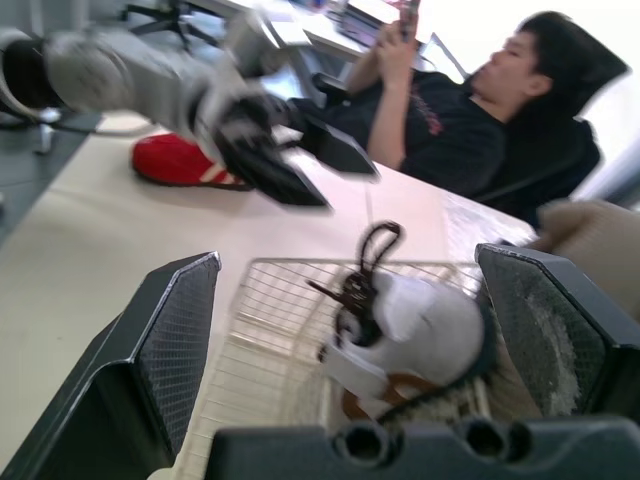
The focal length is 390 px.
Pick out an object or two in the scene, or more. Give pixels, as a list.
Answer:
- dark laces (365, 265)

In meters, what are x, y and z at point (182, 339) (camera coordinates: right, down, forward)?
(-0.028, 0.020, 0.078)

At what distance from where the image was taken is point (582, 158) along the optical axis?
0.905 meters

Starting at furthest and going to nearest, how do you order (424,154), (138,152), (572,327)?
(424,154) > (138,152) > (572,327)

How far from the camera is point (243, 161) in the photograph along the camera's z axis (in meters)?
0.253

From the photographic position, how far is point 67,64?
0.997 feet

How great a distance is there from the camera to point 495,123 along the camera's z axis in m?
0.918

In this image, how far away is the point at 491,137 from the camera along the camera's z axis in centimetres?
90.1

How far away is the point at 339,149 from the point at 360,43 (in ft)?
3.374

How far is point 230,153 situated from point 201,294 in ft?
0.601

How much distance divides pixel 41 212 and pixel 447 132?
81.2cm

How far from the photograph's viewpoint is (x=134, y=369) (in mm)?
61

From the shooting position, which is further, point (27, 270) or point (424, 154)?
point (424, 154)

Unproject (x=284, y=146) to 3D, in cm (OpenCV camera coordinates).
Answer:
(-2.8, -7.0, 29.5)

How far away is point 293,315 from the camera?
419 millimetres

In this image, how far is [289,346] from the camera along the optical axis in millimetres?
392

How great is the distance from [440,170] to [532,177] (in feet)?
0.726

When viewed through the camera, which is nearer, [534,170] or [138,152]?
[138,152]
